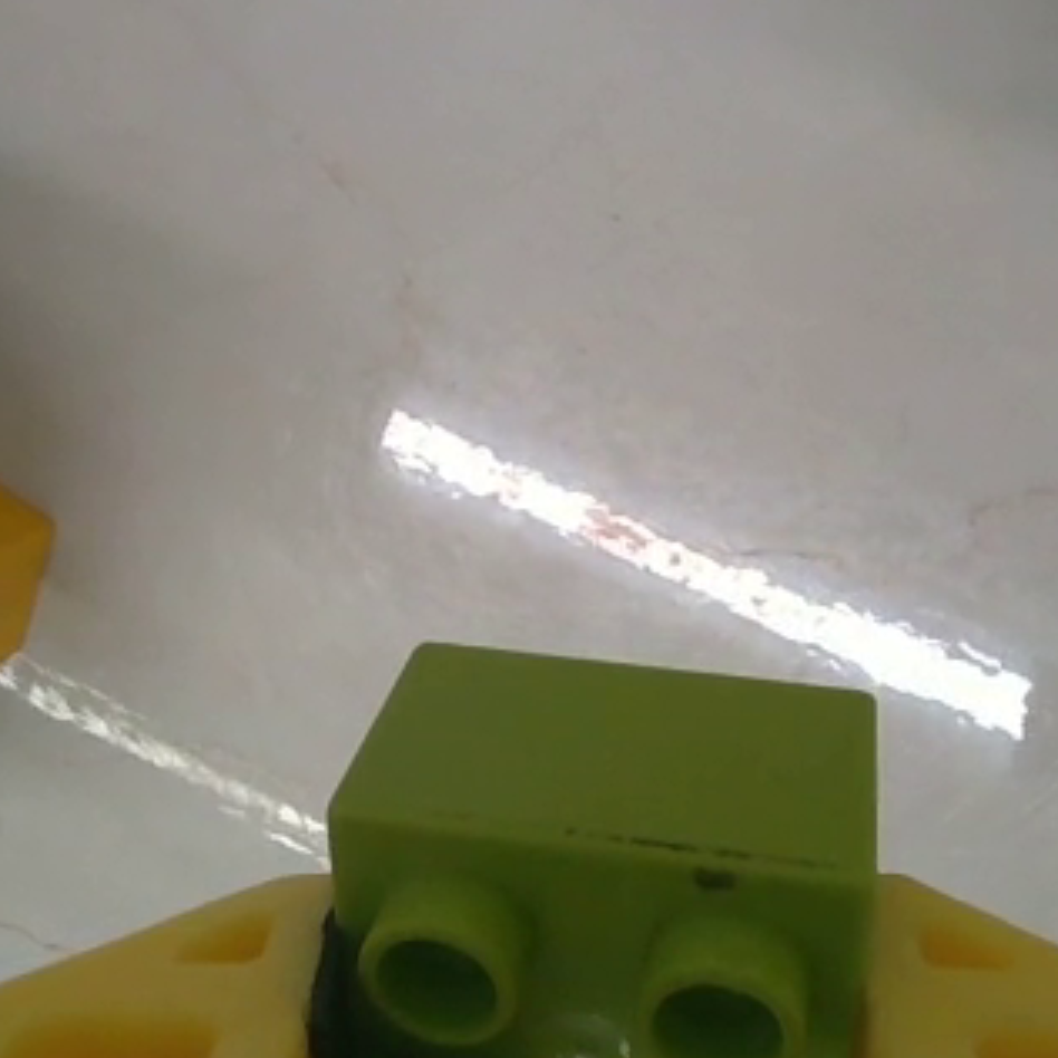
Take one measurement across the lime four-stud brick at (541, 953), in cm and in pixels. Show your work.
Actual span ≈ 3.1 cm
Opposite edges: (345, 932), (865, 989)
Span in the image = √((865 − 345)² + (989 − 932)²) = 523 px
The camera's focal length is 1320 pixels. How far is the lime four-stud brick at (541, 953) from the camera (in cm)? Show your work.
Depth = focal length × actual span ÷ span in the image = 1320 × 3.1 ÷ 523 = 7.8 cm
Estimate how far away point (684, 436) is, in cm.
18.3
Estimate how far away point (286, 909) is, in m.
0.084
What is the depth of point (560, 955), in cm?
7.7
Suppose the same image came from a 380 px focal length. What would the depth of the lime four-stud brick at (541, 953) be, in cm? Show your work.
Depth = focal length × actual span ÷ span in the image = 380 × 3.1 ÷ 523 = 2.3 cm
